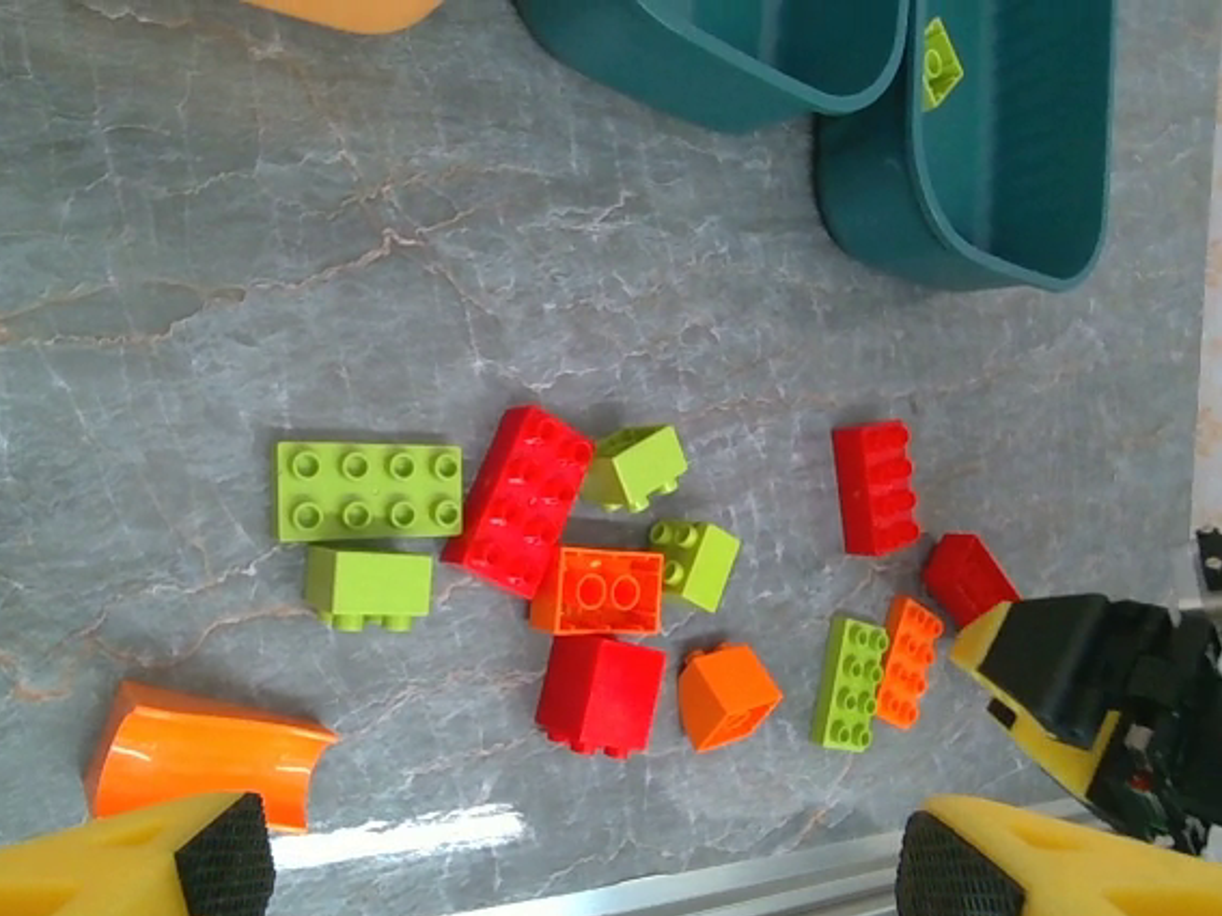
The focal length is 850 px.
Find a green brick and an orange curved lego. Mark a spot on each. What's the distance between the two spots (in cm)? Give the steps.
Green brick: pixel (341, 490), depth ≈ 27.5 cm
Orange curved lego: pixel (169, 744), depth ≈ 23.2 cm
Offset across the image ≈ 8.0 cm
Depth offset = 27.5 - 23.2 = 4.3 cm
Straight-line distance = sqrt(offset across the image^2 + depth offset^2) = sqrt(8.0^2 + 4.3^2) = 9.1 cm
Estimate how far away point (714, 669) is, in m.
0.36
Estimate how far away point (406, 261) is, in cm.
29.6
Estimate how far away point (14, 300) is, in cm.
23.3
